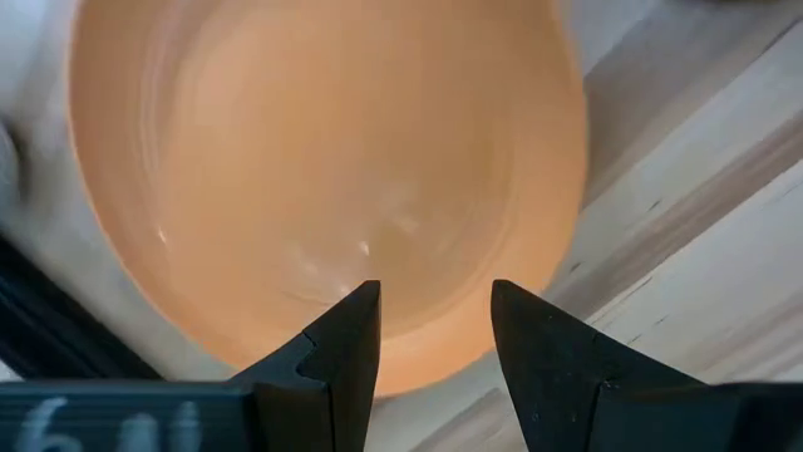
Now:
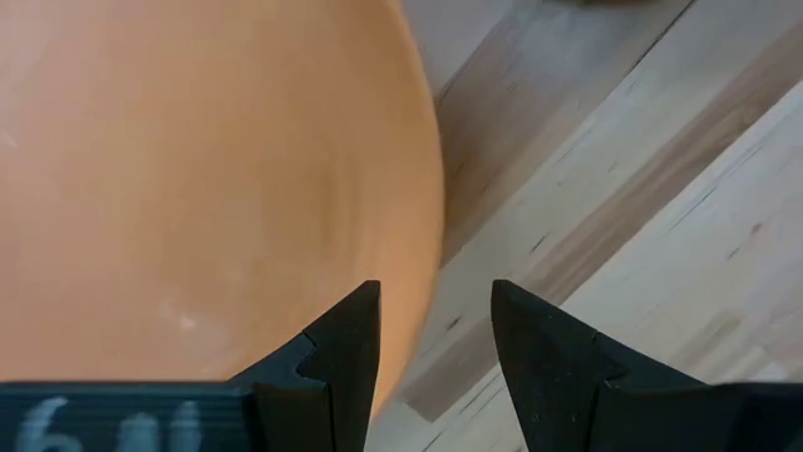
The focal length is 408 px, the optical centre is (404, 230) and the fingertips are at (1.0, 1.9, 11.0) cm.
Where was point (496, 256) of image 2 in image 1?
[623, 208]
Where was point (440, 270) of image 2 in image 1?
[580, 213]
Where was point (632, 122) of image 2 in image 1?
[753, 103]
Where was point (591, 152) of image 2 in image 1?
[711, 128]
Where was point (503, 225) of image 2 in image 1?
[630, 184]
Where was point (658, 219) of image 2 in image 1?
[757, 196]
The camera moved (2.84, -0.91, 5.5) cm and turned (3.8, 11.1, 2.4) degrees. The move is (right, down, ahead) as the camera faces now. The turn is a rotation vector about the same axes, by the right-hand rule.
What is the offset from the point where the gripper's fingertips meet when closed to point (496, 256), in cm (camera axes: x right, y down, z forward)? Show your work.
Same point in image 1: (623, 208)
Lens distortion: small
Corrected for the turn = (623, 208) rotated by (-3.8, -11.1, -2.4) degrees = (529, 229)
Disparity in x = 529 - 496 = 33 px
Pixels from centre = 529 - 404 = 125 px
Depth = (focal length * move right - pixels from centre * move ahead) / disparity = (408 * 2.84 - 125 * 5.5) / 33 = (1158.72 - 687.5) / 33 = 471.22 / 33 = 14.3 cm
Right of the camera = (x - centre x) * depth / focal length = (496 - 404) * 14.3 / 408 = 3.2 cm
Down from the camera = (y - centre y) * depth / focal length = (256 - 230) * 14.3 / 408 = 0.9 cm
From the fingertips = (right, down, depth) - fingertips = (3.2, 0.9, 14.3) - (1.0, 1.9, 11.0) = (2.2, -1.0, 3.3) cm
Is that point where the fingertips would close? no
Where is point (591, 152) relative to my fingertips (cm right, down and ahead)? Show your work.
Same point in image 1: (711, 128)
Lens distortion: small
Corrected for the turn = (711, 128) rotated by (-3.8, -11.1, -2.4) degrees = (595, 156)
Disparity in x = 595 - 591 = 4 px, too small to triangulate
Depth by eye ≈ 14.3 cm
Right of the camera = (x - centre x) * depth / focal length = (591 - 404) * 14.3 / 408 = 6.6 cm
Down from the camera = (y - centre y) * depth / focal length = (152 - 230) * 14.3 / 408 = -2.7 cm
From the fingertips = (right, down, depth) - fingertips = (6.6, -2.7, 14.3) - (1.0, 1.9, 11.0) = (5.6, -4.6, 3.3) cm
Is that point where the fingertips would close? no
